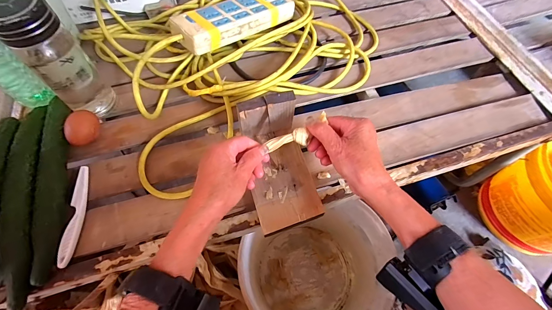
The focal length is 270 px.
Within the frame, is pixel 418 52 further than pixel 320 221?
No

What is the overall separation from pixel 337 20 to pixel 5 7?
53.0 cm

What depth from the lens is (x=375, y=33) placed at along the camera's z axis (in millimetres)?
546

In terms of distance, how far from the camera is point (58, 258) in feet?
1.096

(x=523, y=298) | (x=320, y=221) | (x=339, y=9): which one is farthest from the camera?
(x=320, y=221)

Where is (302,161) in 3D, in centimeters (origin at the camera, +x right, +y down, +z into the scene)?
(3.8, 0.9, 38.6)

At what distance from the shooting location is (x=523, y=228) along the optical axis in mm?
627

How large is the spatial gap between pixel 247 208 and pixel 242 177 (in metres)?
0.103

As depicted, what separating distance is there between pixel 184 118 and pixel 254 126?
0.142 m

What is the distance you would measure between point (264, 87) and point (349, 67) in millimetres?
163

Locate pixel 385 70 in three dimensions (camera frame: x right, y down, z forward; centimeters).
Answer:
(20.3, -15.8, 50.4)

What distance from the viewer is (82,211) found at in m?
0.363

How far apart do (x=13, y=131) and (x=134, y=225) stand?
9.48 inches

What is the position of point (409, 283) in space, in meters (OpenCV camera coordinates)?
(0.135, 0.130, 0.273)

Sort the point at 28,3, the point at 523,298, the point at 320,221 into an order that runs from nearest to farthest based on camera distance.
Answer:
the point at 523,298 → the point at 28,3 → the point at 320,221

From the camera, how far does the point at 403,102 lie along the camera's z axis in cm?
46.2

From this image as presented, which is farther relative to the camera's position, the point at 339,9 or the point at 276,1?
the point at 339,9

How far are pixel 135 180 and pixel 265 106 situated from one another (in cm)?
22.2

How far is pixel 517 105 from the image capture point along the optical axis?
1.560 feet

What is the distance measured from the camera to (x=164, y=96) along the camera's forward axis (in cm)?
45.8

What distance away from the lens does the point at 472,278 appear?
227 millimetres

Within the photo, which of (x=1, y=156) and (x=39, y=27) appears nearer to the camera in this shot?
(x=39, y=27)

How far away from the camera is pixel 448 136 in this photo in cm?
43.5
